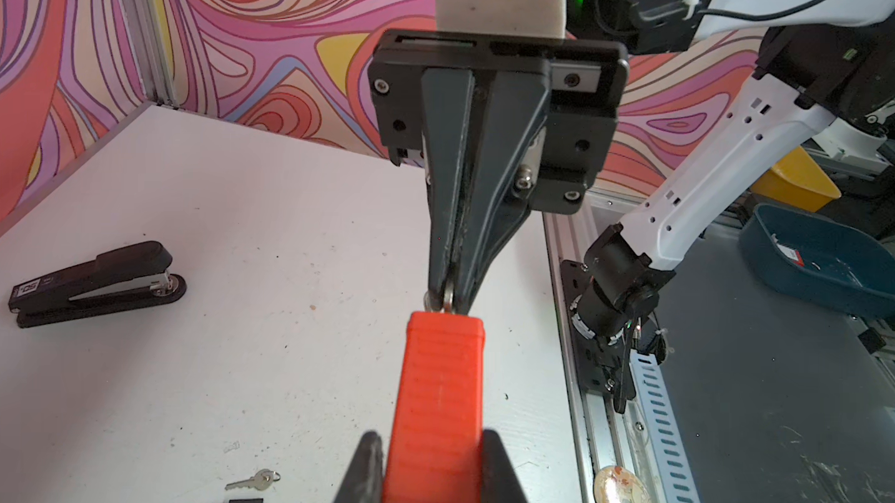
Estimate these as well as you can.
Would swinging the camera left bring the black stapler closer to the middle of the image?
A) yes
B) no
A

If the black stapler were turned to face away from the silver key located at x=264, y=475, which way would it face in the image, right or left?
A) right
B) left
B

